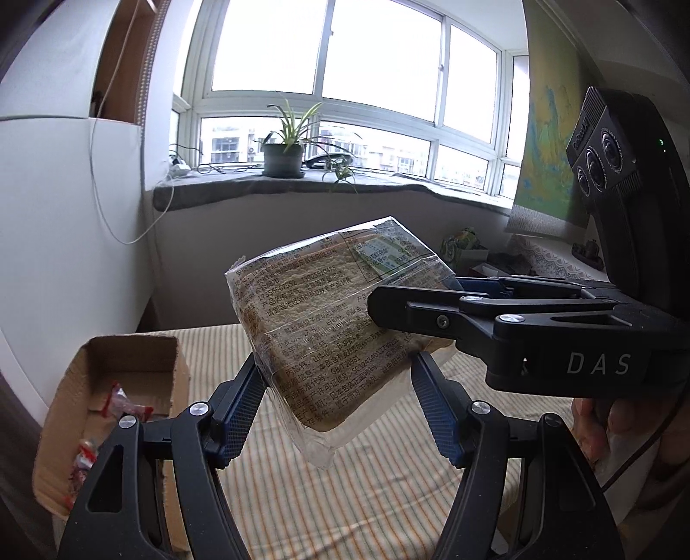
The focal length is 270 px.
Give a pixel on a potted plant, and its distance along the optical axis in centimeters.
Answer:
(285, 151), 74.1 centimeters

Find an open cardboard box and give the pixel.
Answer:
[108, 388]

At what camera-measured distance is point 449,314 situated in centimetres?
7.6

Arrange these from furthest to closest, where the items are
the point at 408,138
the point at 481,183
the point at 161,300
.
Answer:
the point at 481,183
the point at 408,138
the point at 161,300

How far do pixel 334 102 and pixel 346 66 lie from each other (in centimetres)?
27.0

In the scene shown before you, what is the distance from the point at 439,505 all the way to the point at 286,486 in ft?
0.516

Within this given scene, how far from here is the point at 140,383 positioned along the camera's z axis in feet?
0.884

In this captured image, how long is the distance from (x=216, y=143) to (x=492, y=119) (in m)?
2.125

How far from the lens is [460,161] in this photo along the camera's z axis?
69.98 inches

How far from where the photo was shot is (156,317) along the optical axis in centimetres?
76.1

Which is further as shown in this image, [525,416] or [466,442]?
[525,416]

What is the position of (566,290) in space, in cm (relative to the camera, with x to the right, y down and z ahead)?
(10.6, 0.2, 9.2)

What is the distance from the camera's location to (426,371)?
0.094 metres

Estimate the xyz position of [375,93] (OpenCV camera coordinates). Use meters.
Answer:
(0.223, -1.231, 1.354)

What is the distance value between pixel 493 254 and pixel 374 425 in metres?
1.148

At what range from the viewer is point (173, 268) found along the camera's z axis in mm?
719

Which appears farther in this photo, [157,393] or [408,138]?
[408,138]

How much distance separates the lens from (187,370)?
0.303m

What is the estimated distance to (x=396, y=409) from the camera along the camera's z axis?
1.011ft
